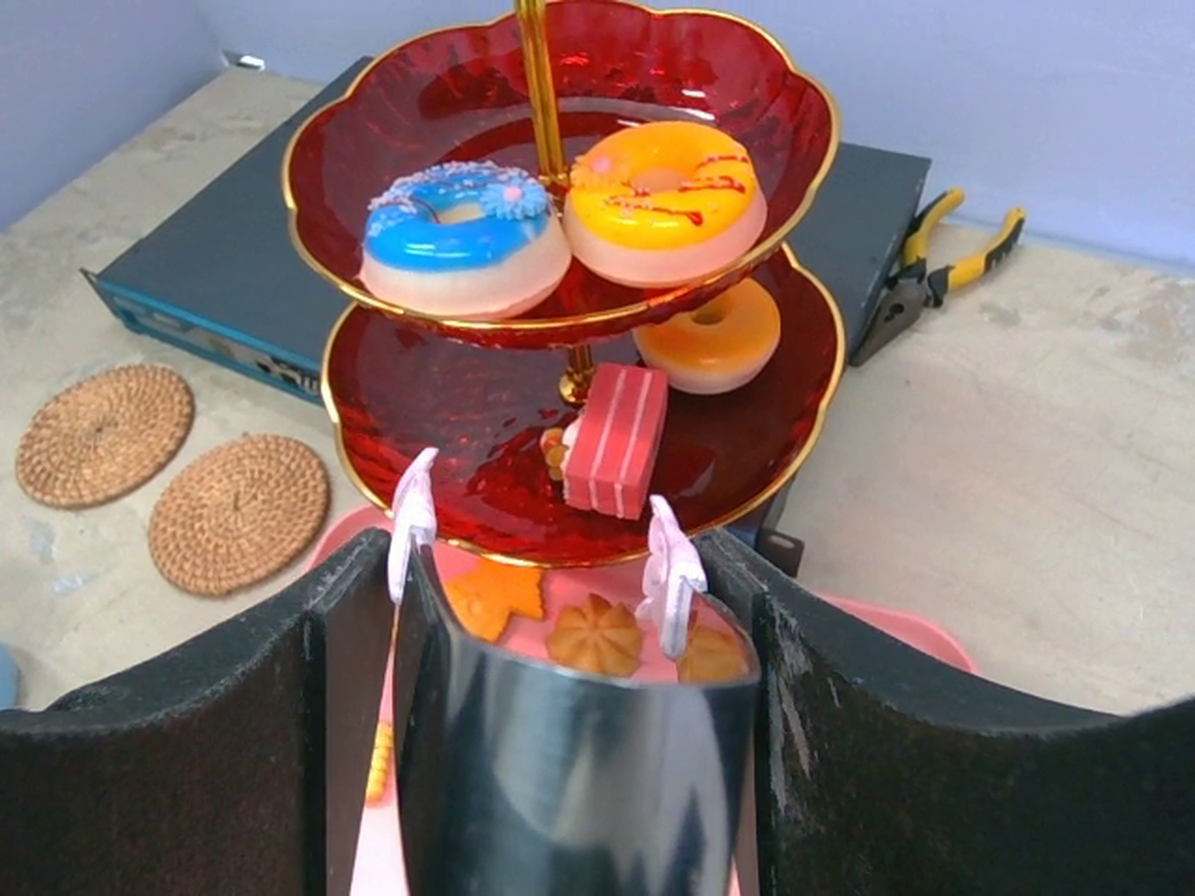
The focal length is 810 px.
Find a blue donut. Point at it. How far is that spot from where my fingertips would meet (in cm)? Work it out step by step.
Where the fingertips would meet: at (544, 544), depth ~ 15.0 cm
Blue donut: at (413, 243), depth ~ 25.4 cm
Ahead = object depth - fingertip depth = 25.4 - 15.0 = 10.4 cm
Right of the fingertips ~ -4.2 cm
Down from the fingertips ~ -8.3 cm
Straight-line distance = sqrt(ahead**2 + right**2 + down**2) = sqrt(10.4**2 + (-4.2)**2 + (-8.3)**2) = 14.0 cm
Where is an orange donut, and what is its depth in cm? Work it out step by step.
Pixel: (710, 346)
Edges: (661, 370), (779, 317)
Size in pixels = sqrt((779 - 661)**2 + (370 - 317)**2) = 129 px
True size ~ 5.8 cm
Depth = focal length * true size / size in pixels = 810 * 5.8 / 129 = 36.4 cm
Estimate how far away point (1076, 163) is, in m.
0.48
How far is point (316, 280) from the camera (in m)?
0.48
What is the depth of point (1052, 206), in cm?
50.2
